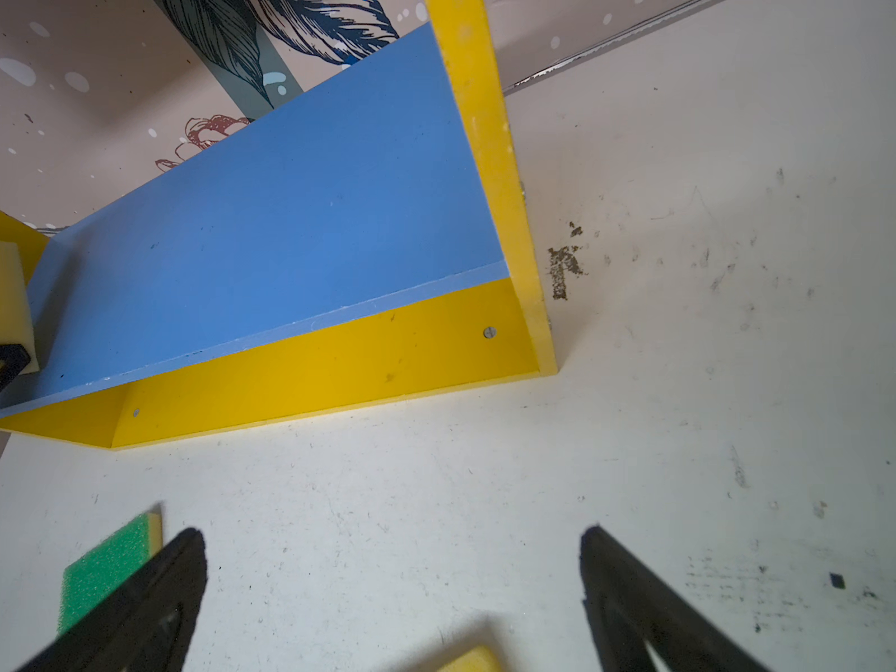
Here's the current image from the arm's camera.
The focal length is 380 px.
[request] In which direction, left or right, would the green-topped sponge travel across the frame if it were brought toward the middle?
[reply] Right.
[request] If this photo were cropped to just its left half, would most of the green-topped sponge survive the crop?
[reply] Yes.
